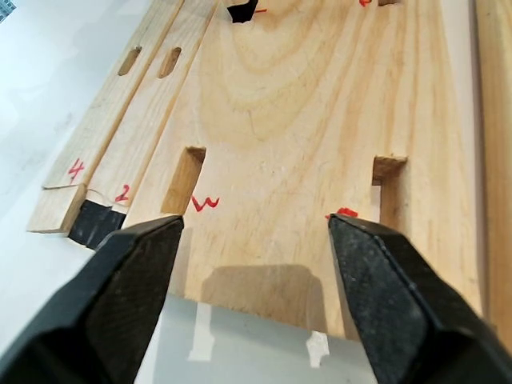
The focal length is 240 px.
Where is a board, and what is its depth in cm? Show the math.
Pixel: (314, 102)
Edges: (143, 178), (464, 158)
Apparent size = sqrt((464 - 143)^2 + (178 - 158)^2) = 322 px
Real size: about 15.4 cm
Depth = focal length * real size / apparent size = 240 * 15.4 / 322 = 11.5 cm
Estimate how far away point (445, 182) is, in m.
0.10
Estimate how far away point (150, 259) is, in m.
0.07
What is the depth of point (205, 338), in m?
0.12
